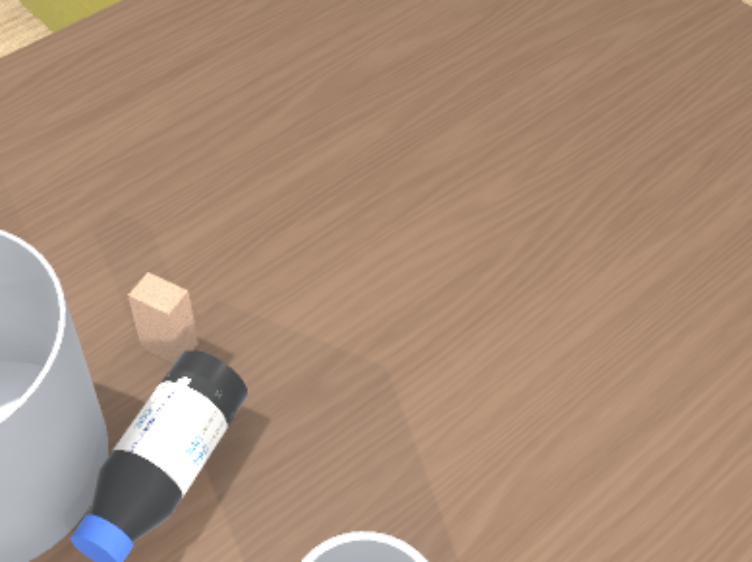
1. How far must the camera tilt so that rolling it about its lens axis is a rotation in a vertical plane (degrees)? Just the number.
52
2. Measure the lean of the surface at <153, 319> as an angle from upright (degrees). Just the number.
1
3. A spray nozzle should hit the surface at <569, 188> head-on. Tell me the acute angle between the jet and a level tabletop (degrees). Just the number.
90
